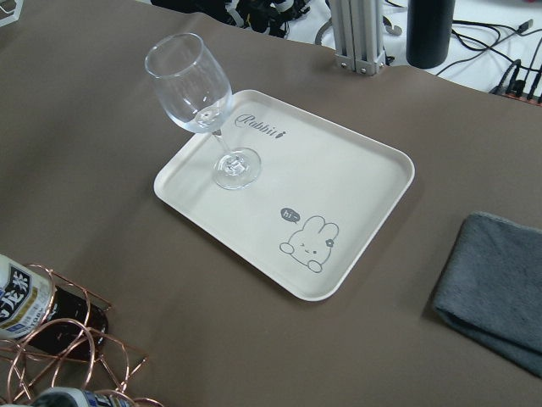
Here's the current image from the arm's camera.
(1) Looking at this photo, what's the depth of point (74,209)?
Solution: Approx. 59.0 cm
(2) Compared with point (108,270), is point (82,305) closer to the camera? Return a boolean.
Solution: True
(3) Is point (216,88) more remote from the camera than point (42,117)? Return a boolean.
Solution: False
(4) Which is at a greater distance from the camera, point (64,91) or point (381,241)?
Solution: Point (64,91)
